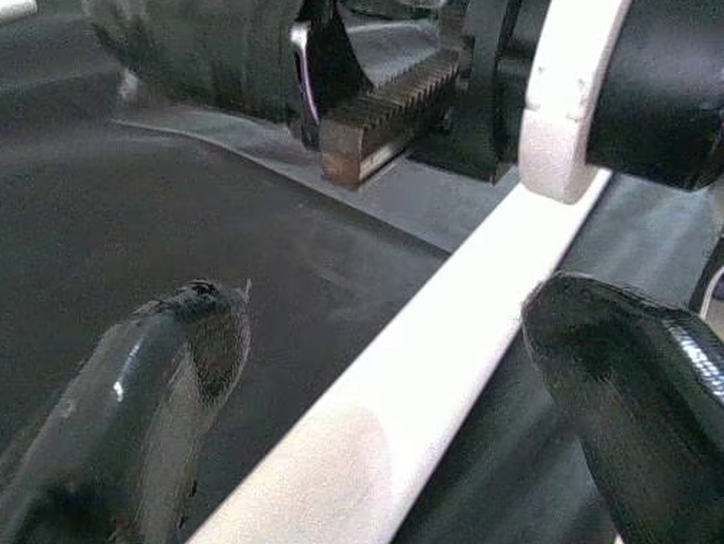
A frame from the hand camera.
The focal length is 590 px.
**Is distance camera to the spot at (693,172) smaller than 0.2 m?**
yes

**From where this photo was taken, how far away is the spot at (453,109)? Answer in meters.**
around 0.111 m

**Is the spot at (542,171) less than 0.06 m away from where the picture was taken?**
no

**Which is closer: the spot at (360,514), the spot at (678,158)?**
the spot at (678,158)

